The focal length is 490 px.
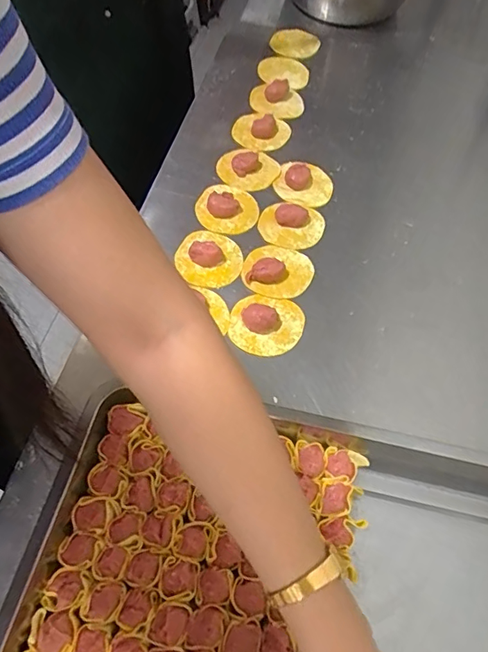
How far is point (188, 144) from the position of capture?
722 millimetres

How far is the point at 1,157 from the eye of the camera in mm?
208

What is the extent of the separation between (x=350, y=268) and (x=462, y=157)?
0.326 metres

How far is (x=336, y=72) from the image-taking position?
0.941 m

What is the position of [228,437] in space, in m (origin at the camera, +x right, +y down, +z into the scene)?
(-0.009, 0.063, 0.279)

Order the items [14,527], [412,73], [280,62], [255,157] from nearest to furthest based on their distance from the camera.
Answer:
[14,527]
[255,157]
[280,62]
[412,73]

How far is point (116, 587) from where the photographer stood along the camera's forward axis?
0.393 m

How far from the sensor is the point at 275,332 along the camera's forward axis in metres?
0.558

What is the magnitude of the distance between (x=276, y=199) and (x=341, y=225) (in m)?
0.096

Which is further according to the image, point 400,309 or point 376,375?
point 400,309

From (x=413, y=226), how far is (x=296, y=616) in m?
0.524

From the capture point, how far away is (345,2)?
3.157 ft

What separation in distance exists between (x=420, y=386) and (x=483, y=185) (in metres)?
0.357

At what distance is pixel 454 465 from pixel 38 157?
1.368 feet

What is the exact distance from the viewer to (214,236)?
0.626m

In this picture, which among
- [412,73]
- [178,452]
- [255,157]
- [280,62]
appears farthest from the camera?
[412,73]

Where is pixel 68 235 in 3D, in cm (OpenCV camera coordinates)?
(-8.5, -4.4, 23.6)

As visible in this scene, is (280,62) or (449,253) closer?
(449,253)

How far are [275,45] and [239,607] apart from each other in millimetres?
883

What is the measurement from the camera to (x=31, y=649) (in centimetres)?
37.0

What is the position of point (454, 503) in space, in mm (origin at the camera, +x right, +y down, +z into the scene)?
(201, 170, 468)

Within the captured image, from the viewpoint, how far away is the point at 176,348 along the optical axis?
280 millimetres

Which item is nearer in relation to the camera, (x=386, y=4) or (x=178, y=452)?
(x=178, y=452)
